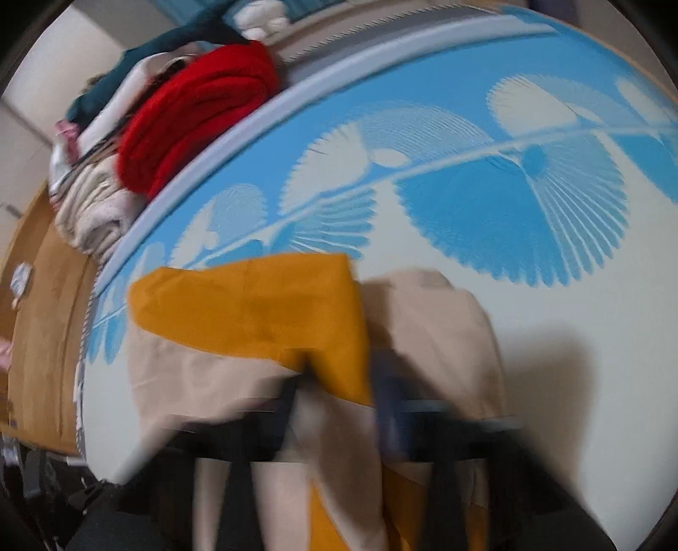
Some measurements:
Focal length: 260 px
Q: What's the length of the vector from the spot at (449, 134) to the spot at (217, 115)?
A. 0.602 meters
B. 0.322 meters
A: A
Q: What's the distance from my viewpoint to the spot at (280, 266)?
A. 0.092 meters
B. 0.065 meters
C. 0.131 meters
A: C
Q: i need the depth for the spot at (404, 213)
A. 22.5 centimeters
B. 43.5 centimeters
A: A
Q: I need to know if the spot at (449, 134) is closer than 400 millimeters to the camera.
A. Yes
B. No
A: A
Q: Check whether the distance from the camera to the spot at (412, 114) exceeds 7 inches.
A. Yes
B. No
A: A
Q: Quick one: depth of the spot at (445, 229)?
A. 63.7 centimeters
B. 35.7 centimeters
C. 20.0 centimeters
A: C
